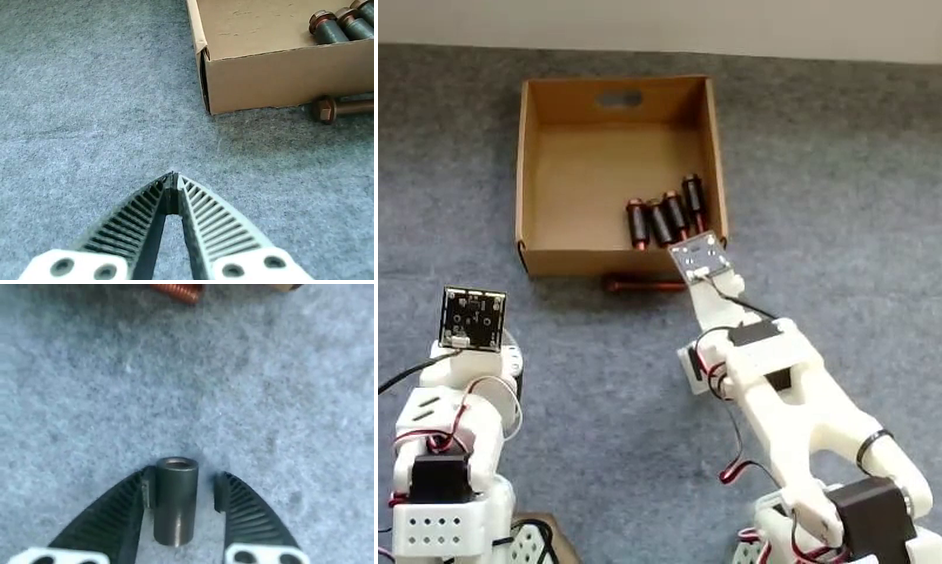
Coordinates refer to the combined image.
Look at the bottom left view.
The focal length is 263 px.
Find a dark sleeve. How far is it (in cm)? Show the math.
Position in the image: (175, 500)
Endpoints: (169, 545), (178, 456)
Size in pixels = sqrt((178 - 169)^2 + (545 - 456)^2) = 89 px
True size: about 3.7 cm
Depth = focal length * true size / size in pixels = 263 * 3.7 / 89 = 10.9 cm
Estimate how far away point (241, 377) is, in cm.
11.2
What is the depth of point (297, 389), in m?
0.112
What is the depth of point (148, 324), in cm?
10.8
